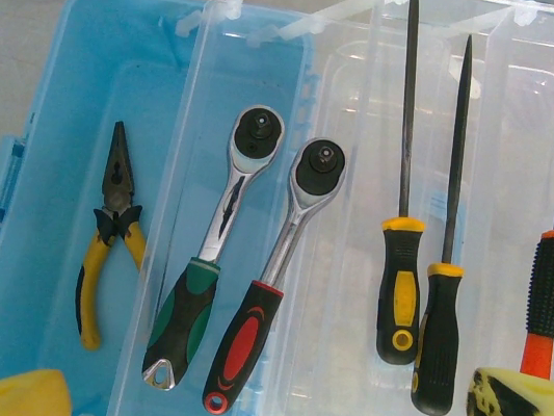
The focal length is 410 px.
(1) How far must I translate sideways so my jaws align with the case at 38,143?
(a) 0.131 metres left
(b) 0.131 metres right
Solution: (a)
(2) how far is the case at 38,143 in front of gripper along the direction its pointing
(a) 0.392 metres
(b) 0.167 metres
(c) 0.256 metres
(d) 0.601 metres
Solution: (b)
